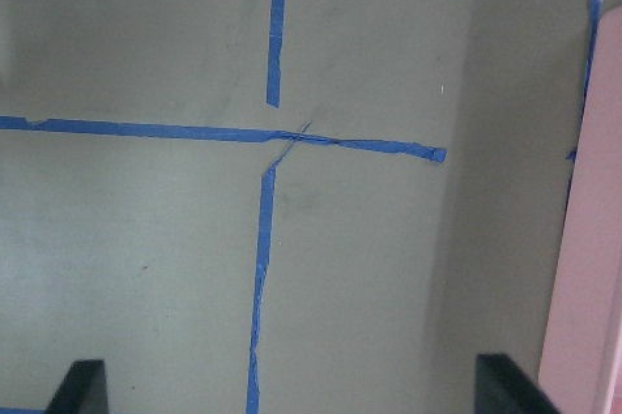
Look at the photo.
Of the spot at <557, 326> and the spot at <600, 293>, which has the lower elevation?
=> spot at <557, 326>
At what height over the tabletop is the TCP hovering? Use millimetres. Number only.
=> 316
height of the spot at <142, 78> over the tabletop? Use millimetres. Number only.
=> 0
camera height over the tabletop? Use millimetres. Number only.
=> 468
